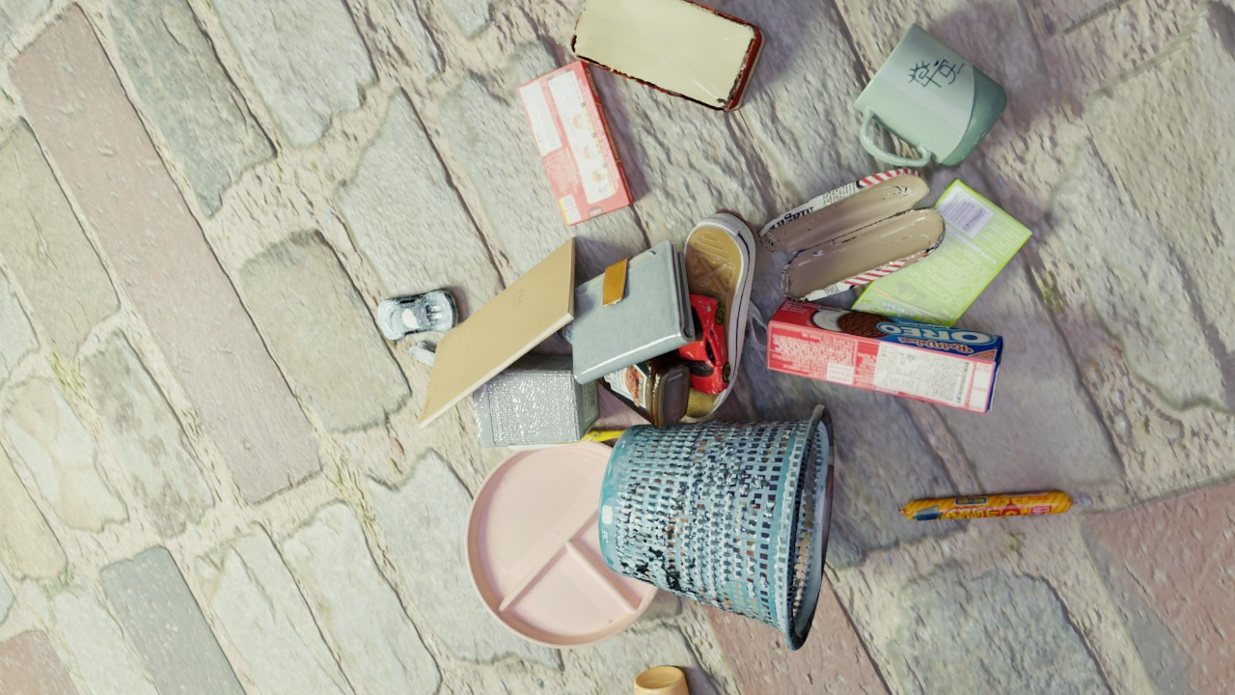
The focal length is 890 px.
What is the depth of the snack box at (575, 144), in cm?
91.2
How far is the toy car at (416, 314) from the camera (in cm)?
101.3
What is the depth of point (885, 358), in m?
0.800
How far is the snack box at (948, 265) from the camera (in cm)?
83.5
